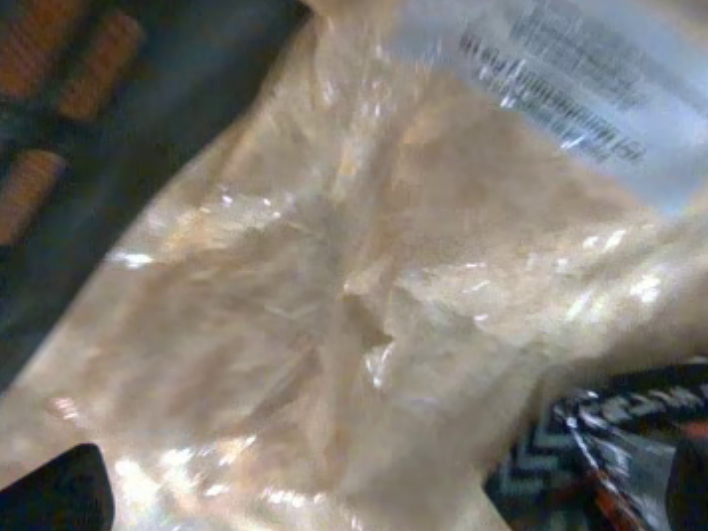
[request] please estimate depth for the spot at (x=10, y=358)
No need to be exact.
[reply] About 18 cm.
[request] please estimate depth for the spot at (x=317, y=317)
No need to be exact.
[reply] About 16 cm.
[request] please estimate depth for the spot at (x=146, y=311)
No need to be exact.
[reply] About 17 cm.
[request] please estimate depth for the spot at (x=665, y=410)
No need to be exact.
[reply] About 15 cm.
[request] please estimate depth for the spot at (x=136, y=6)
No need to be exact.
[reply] About 15 cm.
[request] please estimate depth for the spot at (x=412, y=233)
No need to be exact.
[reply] About 16 cm.
